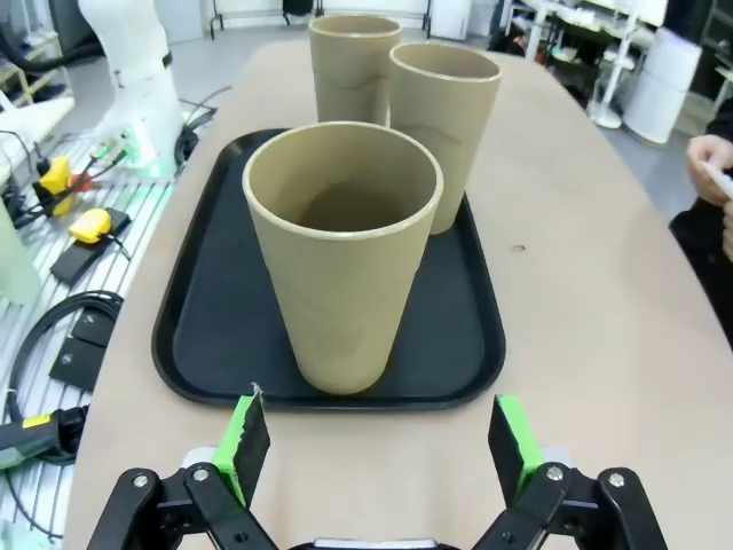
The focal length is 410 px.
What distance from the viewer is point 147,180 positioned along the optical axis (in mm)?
644

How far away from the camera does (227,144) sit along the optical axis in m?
0.469

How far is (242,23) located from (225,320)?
424.6 cm

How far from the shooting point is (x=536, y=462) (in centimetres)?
9.4

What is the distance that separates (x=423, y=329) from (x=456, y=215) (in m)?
0.138

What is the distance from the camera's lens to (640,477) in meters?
0.240

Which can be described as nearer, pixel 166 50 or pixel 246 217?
pixel 246 217

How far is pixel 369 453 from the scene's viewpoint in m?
0.253

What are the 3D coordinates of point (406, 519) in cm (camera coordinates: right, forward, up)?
(2.3, 22.7, -14.2)

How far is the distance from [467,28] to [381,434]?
4203 millimetres

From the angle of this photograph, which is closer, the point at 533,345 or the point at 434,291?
the point at 533,345

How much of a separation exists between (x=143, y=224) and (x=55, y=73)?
336.7cm

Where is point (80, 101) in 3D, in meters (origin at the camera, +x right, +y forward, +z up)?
(-2.266, 2.473, 1.475)

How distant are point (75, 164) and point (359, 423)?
2.645 feet

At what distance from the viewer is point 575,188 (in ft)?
1.491

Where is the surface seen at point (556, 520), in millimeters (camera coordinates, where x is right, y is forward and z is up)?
(48, 86, -59)

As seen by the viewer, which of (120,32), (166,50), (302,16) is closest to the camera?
(120,32)

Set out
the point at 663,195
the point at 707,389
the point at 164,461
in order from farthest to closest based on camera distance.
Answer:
the point at 663,195 → the point at 707,389 → the point at 164,461

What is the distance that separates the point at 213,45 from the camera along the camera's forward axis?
121.73 inches

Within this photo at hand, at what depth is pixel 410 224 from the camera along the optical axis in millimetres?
153

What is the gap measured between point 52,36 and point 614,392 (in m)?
3.569

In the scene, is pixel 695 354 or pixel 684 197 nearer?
pixel 695 354

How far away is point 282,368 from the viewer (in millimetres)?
286
